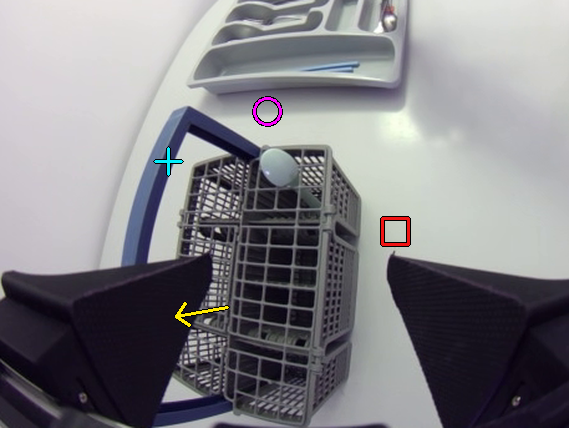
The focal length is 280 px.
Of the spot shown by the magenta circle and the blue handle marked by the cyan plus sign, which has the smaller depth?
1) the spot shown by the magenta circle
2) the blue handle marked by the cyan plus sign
2) the blue handle marked by the cyan plus sign
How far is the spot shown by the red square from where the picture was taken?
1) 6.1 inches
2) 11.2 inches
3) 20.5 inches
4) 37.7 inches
2) 11.2 inches
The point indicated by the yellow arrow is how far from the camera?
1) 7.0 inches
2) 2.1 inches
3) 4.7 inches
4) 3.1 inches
4) 3.1 inches
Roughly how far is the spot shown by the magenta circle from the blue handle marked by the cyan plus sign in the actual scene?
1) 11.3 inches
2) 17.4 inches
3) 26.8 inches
1) 11.3 inches
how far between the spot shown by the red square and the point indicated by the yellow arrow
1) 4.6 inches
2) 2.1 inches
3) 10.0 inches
3) 10.0 inches
